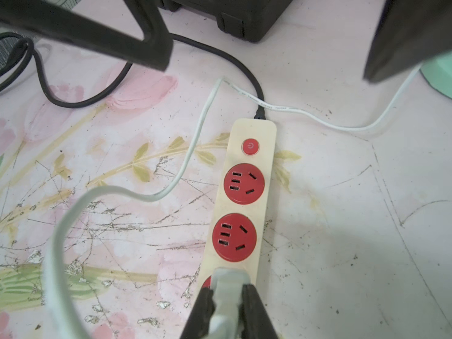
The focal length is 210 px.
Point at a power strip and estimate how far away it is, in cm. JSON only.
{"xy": [235, 237], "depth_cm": 17.9}
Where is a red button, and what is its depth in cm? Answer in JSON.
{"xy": [251, 144], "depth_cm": 21.5}
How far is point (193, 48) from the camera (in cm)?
31.8
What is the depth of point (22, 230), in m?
0.250
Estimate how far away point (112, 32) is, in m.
0.061
